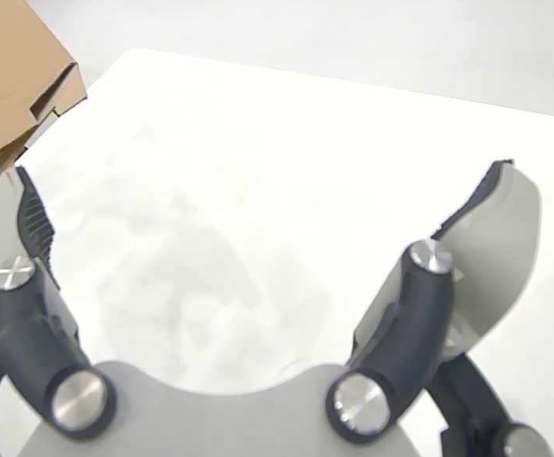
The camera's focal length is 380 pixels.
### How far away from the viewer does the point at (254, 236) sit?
39.3 cm

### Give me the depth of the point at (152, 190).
48.0 cm

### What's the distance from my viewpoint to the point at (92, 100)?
66.2 cm

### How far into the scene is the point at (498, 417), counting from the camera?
8.4 cm

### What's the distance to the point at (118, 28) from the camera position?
239.6 cm

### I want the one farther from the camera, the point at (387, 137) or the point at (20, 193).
the point at (387, 137)

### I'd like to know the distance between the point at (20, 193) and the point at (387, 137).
35.5 cm

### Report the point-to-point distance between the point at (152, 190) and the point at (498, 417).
45.6 cm

